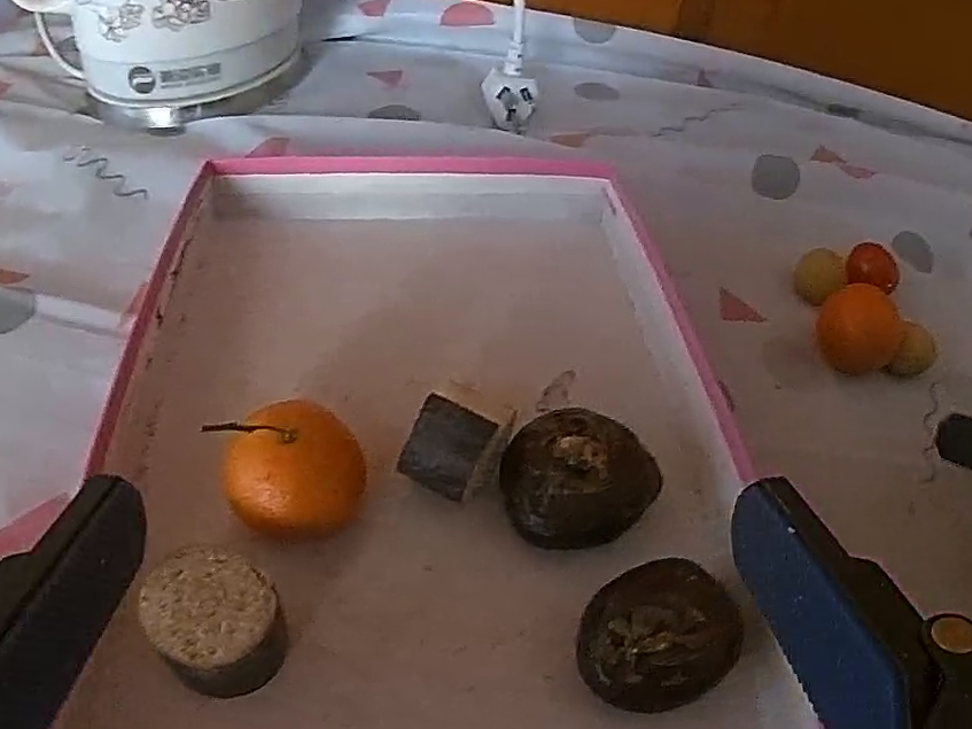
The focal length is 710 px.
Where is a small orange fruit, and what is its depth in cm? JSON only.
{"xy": [293, 473], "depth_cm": 17.7}
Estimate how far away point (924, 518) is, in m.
0.207
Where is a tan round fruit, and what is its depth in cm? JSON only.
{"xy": [822, 271], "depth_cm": 29.4}
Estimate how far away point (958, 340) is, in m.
0.290
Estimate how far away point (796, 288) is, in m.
0.304
